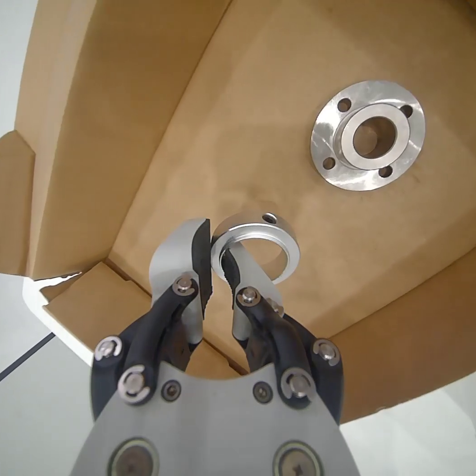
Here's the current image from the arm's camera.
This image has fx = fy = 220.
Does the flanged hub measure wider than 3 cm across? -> yes
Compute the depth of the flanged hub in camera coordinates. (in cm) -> ~11.9 cm
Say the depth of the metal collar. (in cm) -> ~10.4 cm
